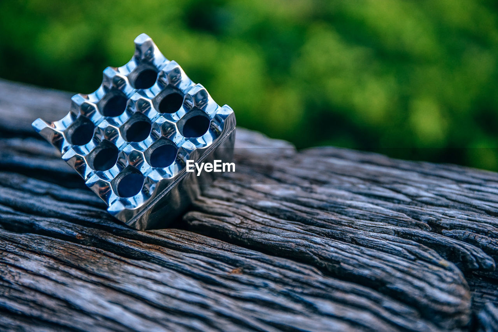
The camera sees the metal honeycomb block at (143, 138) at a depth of 23.4 centimetres.
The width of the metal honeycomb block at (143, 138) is 8.4 centimetres.
